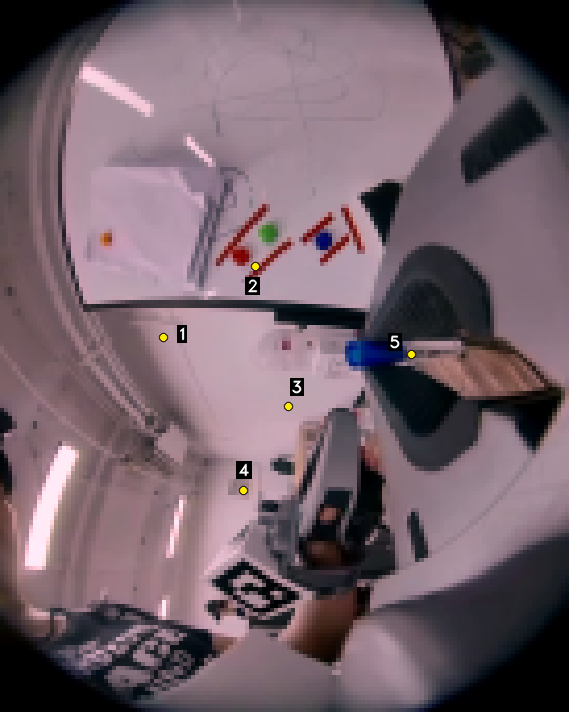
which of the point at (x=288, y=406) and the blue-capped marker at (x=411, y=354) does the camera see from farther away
The point at (x=288, y=406).
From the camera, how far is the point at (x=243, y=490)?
3.52 m.
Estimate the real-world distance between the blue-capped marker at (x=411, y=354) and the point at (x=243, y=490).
5.01 m.
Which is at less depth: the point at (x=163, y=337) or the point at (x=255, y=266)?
The point at (x=255, y=266).
